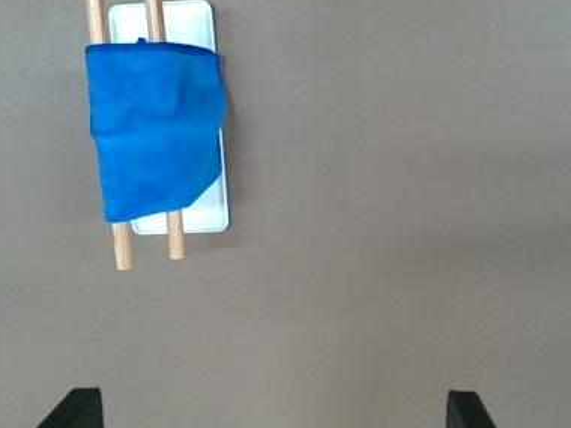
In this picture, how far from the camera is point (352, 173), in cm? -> 61.8cm
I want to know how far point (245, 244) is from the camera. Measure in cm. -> 64.4cm
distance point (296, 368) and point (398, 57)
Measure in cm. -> 36.1cm
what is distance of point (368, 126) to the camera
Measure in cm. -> 60.7cm
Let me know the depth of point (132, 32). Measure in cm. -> 60.4cm
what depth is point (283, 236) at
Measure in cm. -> 63.9cm
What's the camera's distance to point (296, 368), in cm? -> 66.9cm
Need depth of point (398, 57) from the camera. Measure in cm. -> 59.0cm
